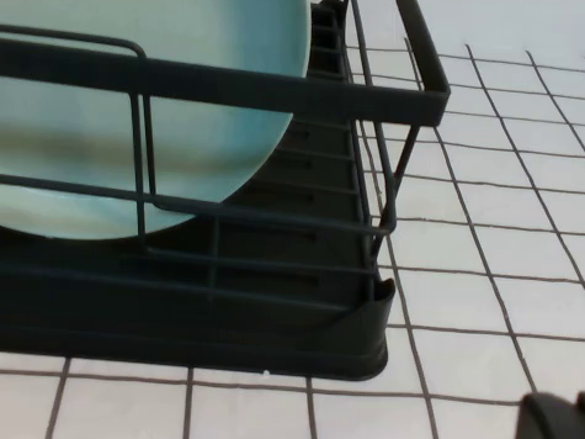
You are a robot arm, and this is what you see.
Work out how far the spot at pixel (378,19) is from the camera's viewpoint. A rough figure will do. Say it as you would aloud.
sixty-six centimetres
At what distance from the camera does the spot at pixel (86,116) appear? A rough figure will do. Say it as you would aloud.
thirty-four centimetres
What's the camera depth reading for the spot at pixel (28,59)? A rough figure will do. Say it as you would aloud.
twenty-five centimetres
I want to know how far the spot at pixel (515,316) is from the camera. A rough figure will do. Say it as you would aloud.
forty-two centimetres
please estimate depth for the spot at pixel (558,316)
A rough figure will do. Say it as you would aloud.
forty-three centimetres
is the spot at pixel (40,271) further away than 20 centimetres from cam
yes
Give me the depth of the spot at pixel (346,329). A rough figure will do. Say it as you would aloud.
thirty-five centimetres
